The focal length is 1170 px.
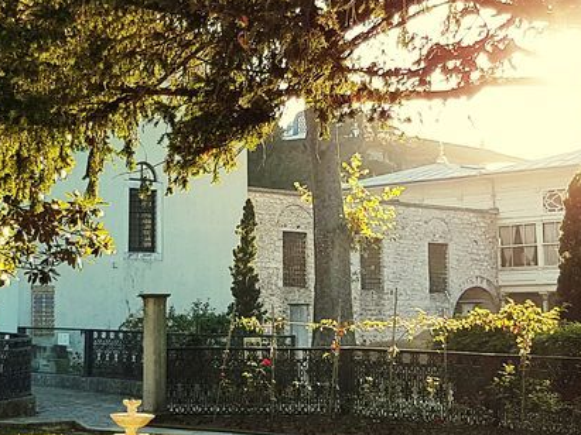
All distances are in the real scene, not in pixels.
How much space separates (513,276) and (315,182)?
22.3m

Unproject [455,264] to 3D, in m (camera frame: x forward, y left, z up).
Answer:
(46.15, -6.39, -1.82)

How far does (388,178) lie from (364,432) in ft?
114

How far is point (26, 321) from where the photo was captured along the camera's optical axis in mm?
32286

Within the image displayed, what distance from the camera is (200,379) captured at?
19759 millimetres

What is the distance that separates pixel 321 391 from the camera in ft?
61.1

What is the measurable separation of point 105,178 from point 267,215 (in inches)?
275

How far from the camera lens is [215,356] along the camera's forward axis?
774 inches

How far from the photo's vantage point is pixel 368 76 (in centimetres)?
1106

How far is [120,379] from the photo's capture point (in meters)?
23.7

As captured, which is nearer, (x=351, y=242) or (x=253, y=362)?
(x=253, y=362)

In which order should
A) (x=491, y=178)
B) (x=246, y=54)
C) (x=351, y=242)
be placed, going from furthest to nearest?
(x=491, y=178), (x=351, y=242), (x=246, y=54)

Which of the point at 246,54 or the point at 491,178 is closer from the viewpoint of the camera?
the point at 246,54

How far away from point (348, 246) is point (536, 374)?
436 inches

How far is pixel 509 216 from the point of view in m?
47.7

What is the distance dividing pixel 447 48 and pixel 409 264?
111 feet

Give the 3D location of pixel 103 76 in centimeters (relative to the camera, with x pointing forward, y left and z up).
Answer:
(1031, 167, 126)

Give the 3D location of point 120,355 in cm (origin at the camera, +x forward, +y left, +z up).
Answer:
(2390, 350, -282)

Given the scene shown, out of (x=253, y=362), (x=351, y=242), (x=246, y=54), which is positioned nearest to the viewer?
(x=246, y=54)

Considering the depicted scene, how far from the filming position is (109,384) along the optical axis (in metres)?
23.8

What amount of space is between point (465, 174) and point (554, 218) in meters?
4.29

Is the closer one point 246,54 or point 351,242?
point 246,54

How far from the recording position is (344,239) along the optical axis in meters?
26.9
